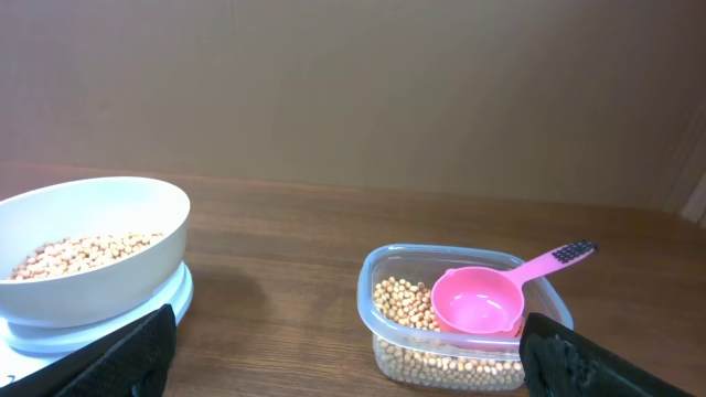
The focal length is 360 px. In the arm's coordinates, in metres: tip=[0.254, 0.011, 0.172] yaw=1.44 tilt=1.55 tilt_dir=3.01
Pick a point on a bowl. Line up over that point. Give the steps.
Bowl: pixel (121, 297)
Going straight down, the gripper lands: below the picture
Error right in the picture ≈ -0.166 m
Error up in the picture ≈ 0.138 m
Picture right, in the arm's axes = (cos(yaw), sin(yaw)) = (cos(1.44), sin(1.44)) = (0.130, 0.991)
Picture up, in the arm's axes = (-sin(yaw), cos(yaw)) = (-0.991, 0.130)
Move = error right × picture right + error up × picture up = -0.166 × (0.130, 0.991) + 0.138 × (-0.991, 0.130) = (-0.158, -0.147) m
Goal = tip + move = (0.254, 0.011) + (-0.158, -0.147) = (0.096, -0.136) m
Length of the move = √((-0.158)² + (-0.147)²) = 0.216 m
Lined up already (within 0.02 m)? 0.216 ≥ 0.02, so no
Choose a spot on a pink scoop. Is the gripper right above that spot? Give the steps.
Pink scoop: pixel (479, 300)
Going straight down, the gripper lands: below the picture
Error right in the picture ≈ 0.127 m
Error up in the picture ≈ 0.185 m
Picture right, in the arm's axes = (cos(yaw), sin(yaw)) = (cos(1.44), sin(1.44)) = (0.130, 0.991)
Picture up, in the arm's axes = (-sin(yaw), cos(yaw)) = (-0.991, 0.130)
Move = error right × picture right + error up × picture up = 0.127 × (0.130, 0.991) + 0.185 × (-0.991, 0.130) = (-0.167, 0.150) m
Goal = tip + move = (0.254, 0.011) + (-0.167, 0.150) = (0.087, 0.161) m
Length of the move = √((-0.167)² + 0.150²) = 0.224 m
Lined up (within 0.02 m)? 0.224 ≥ 0.02, so no
